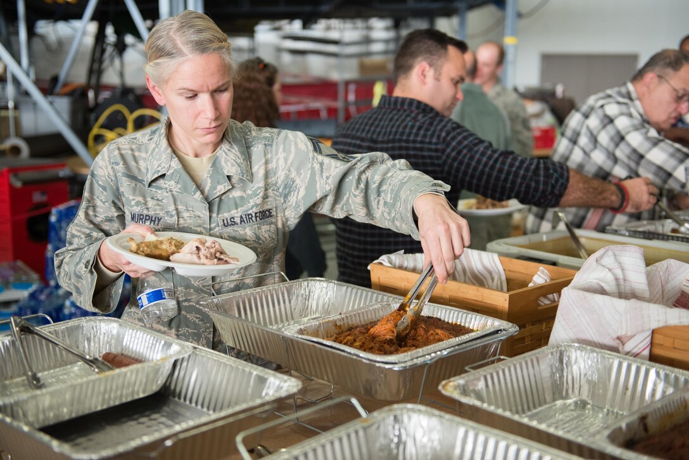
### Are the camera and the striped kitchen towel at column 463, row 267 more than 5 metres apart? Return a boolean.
false

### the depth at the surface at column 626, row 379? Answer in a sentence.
The camera is separated from the surface at column 626, row 379 by 1.63 metres.

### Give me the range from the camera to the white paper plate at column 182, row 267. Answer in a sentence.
From the viewpoint of this photo, the white paper plate at column 182, row 267 is 1.78 metres away.

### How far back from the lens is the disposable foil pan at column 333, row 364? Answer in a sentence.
The disposable foil pan at column 333, row 364 appears at a camera distance of 1.66 metres.

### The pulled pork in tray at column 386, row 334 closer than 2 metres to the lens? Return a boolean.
true

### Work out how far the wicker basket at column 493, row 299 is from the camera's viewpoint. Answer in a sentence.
Relative to the camera, the wicker basket at column 493, row 299 sits at a depth of 1.86 metres.

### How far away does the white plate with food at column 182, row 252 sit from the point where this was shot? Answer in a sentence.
Measured from the camera, the white plate with food at column 182, row 252 is 1.84 metres away.

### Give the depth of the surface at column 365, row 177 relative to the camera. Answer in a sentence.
Along the camera's viewing axis, the surface at column 365, row 177 is 2.02 metres out.

